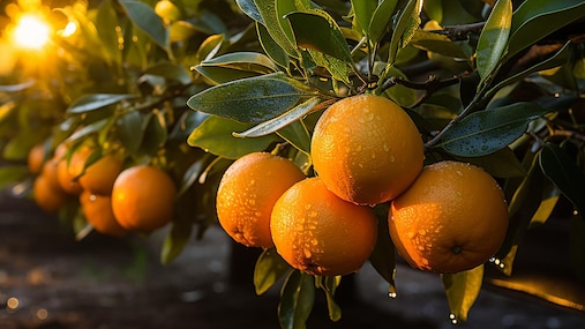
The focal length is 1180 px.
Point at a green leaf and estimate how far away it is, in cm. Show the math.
Location: (250, 98)
Edges: (189, 105), (306, 92)
Size in pixels = sqrt((306 - 189)**2 + (105 - 92)**2) = 118 px
Real size ~ 7.8 cm
Depth = focal length * real size / size in pixels = 1180 * 7.8 / 118 = 78.0 cm
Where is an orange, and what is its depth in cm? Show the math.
Location: (449, 218)
Edges: (395, 245), (502, 193)
Size in pixels = sqrt((502 - 395)**2 + (245 - 193)**2) = 119 px
Real size ~ 7.5 cm
Depth = focal length * real size / size in pixels = 1180 * 7.5 / 119 = 74.4 cm
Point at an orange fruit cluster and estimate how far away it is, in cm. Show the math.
Location: (361, 182)
Edges: (218, 189), (504, 206)
Size in pixels = sqrt((504 - 218)**2 + (206 - 189)**2) = 287 px
Real size ~ 18.3 cm
Depth = focal length * real size / size in pixels = 1180 * 18.3 / 287 = 75.2 cm
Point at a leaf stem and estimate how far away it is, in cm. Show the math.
Location: (455, 121)
Edges: (426, 149), (482, 91)
Size in pixels = sqrt((482 - 426)**2 + (149 - 91)**2) = 81 px
Real size ~ 5.4 cm
Depth = focal length * real size / size in pixels = 1180 * 5.4 / 81 = 78.7 cm
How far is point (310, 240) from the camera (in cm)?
77.2
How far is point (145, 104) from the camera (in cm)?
111.0
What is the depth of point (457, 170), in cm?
75.0
